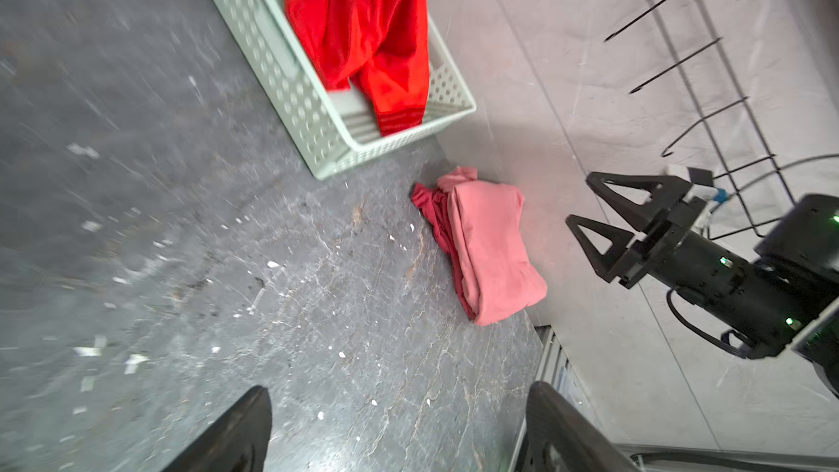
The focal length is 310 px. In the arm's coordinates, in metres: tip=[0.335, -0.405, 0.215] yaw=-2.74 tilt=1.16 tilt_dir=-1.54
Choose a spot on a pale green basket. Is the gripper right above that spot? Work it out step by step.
Pale green basket: at (329, 121)
Spot straight below the gripper: (220, 427)
Gap right in the image ≈ 0.009 m
Gap up in the image ≈ 0.234 m
Image right, in the arm's axes = (cos(yaw), sin(yaw)) = (cos(-2.74), sin(-2.74)) = (-0.920, -0.391)
Image up, in the arm's axes = (-sin(yaw), cos(yaw)) = (0.391, -0.920)
Move = gap right × image right + gap up × image up = 0.009 × (-0.920, -0.391) + 0.234 × (0.391, -0.920) = (0.083, -0.219) m
Target = tip + move = (0.335, -0.405) + (0.083, -0.219) = (0.418, -0.624) m
Distance to move = √(0.083² + (-0.219)²) = 0.234 m
Lined up (within 0.02 m)? 0.234 ≥ 0.02, so no
